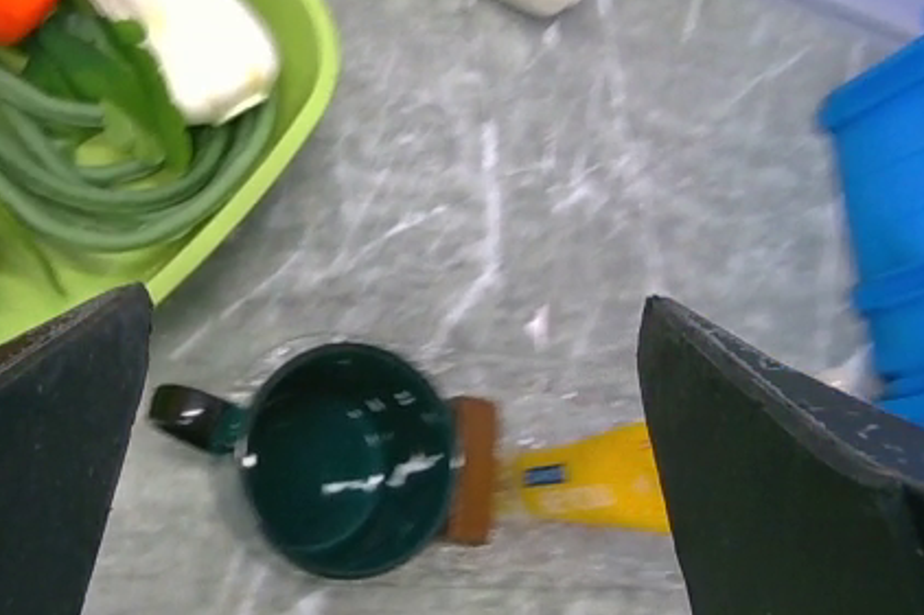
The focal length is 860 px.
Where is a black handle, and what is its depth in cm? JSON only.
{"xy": [189, 412], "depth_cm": 32.4}
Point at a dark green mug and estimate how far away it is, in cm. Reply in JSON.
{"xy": [344, 449], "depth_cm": 40.2}
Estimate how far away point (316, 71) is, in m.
0.40
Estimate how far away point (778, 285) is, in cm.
55.9
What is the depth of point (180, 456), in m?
0.39
